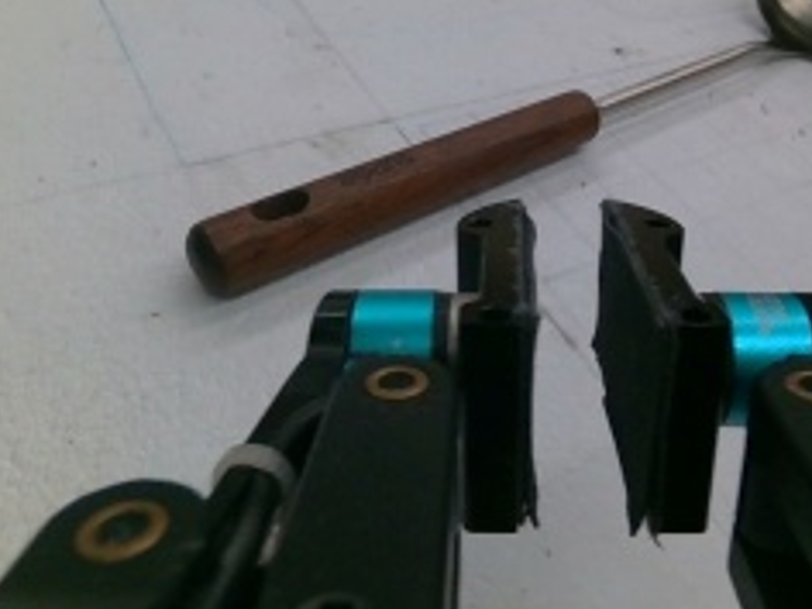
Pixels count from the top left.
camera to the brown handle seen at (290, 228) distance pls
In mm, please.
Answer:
The depth is 174 mm.
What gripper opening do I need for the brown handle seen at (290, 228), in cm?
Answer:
I'd say 1.8 cm.
